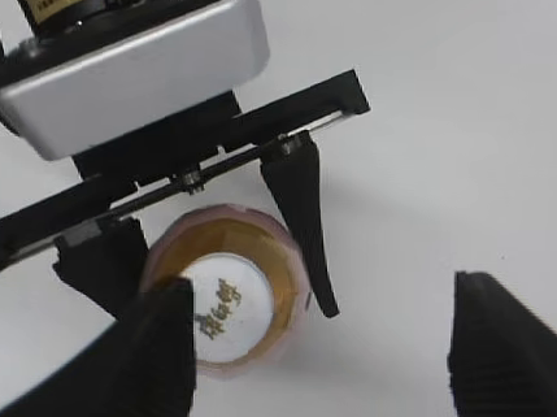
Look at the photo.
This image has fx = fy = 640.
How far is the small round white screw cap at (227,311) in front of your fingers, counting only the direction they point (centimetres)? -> Along the tool axis, the small round white screw cap at (227,311) sits beyond the tool tip by 4.5 centimetres.
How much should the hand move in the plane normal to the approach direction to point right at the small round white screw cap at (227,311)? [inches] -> Aligning the claw with the small round white screw cap at (227,311) in gripper coordinates takes 1.0 inches left and 1.2 inches down.
